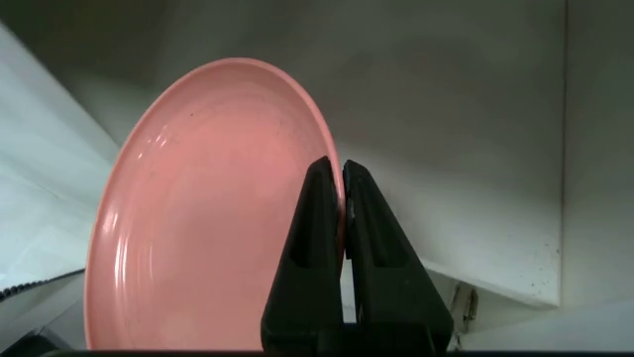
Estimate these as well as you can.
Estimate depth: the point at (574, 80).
Roughly 286 mm from the viewpoint.

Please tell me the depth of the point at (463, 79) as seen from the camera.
I'd say 321 mm.

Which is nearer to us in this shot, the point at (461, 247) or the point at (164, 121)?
Looks like the point at (164, 121).

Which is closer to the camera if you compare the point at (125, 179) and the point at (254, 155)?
The point at (254, 155) is closer.

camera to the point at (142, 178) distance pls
I'd estimate 191 mm.

